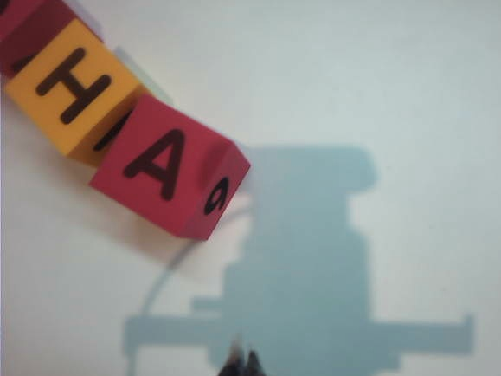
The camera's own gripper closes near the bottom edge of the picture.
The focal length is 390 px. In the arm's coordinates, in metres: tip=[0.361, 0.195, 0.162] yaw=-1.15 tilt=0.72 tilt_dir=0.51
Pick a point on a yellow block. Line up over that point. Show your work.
Yellow block: pixel (75, 90)
Where the gripper would land: (286, 310)
Error right in the image ≈ -0.099 m
Error up in the image ≈ 0.105 m
Image right, in the arm's axes = (cos(yaw), sin(yaw)) = (cos(-1.15), sin(-1.15)) = (0.408, -0.913)
Image up, in the arm's axes = (-sin(yaw), cos(yaw)) = (0.913, 0.408)
Move = error right × image right + error up × image up = -0.099 × (0.408, -0.913) + 0.105 × (0.913, 0.408) = (0.055, 0.133) m
Goal = tip + move = (0.361, 0.195) + (0.055, 0.133) = (0.416, 0.328) m
Distance to move = √(0.055² + 0.133²) = 0.144 m
Lined up before the move (within 0.02 m)? 0.144 ≥ 0.02, so no
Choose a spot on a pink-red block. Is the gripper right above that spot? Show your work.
Pink-red block: pixel (171, 169)
Where the gripper would land: (286, 310)
Error right in the image ≈ -0.050 m
Error up in the image ≈ 0.066 m
Image right, in the arm's axes = (cos(yaw), sin(yaw)) = (cos(-1.15), sin(-1.15)) = (0.408, -0.913)
Image up, in the arm's axes = (-sin(yaw), cos(yaw)) = (0.913, 0.408)
Move = error right × image right + error up × image up = -0.050 × (0.408, -0.913) + 0.066 × (0.913, 0.408) = (0.040, 0.073) m
Goal = tip + move = (0.361, 0.195) + (0.040, 0.073) = (0.401, 0.268) m
Distance to move = √(0.040² + 0.073²) = 0.083 m
Lined up (within 0.02 m)? 0.083 ≥ 0.02, so no
